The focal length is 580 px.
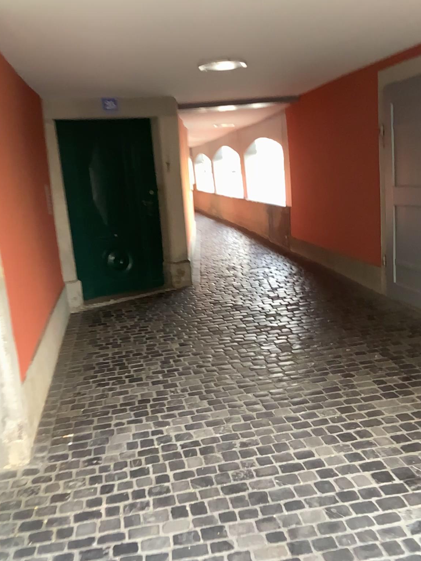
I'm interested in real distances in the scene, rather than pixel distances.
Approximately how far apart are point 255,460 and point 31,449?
46.3 inches

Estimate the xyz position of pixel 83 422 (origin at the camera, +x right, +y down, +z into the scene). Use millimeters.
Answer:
(-719, 809, 3311)

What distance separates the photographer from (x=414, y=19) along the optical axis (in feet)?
11.8

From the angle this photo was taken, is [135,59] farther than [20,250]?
Yes

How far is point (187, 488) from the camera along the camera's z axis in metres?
2.56

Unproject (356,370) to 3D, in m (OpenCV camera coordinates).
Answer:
(0.95, 0.59, 3.74)

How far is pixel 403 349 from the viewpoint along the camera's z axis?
405cm

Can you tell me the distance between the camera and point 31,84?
4627mm

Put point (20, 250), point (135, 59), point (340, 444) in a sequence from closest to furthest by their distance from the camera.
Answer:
1. point (340, 444)
2. point (20, 250)
3. point (135, 59)

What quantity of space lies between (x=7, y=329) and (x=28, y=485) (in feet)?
2.45

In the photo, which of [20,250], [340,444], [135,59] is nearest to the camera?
[340,444]

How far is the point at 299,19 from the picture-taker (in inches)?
132

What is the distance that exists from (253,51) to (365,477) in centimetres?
303

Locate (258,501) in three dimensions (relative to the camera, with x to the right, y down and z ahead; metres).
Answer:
(0.20, 0.93, 2.41)

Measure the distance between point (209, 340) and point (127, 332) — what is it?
2.61 ft

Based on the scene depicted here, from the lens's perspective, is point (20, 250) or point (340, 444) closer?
point (340, 444)

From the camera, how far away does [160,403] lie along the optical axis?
3.49m

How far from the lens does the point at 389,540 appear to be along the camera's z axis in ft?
6.88

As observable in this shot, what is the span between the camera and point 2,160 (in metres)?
3.23

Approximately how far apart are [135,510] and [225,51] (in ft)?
10.0

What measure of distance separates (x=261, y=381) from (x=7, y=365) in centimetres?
158

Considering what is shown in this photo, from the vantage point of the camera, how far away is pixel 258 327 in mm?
4847
